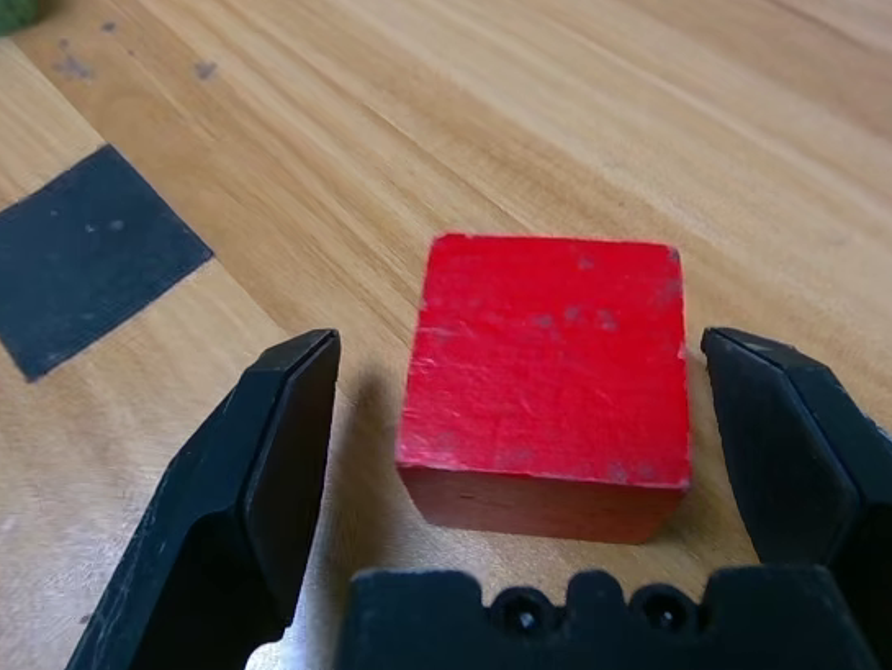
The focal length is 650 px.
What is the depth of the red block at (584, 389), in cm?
8.6
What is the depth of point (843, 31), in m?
0.177
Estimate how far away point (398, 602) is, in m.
0.062
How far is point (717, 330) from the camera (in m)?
0.120
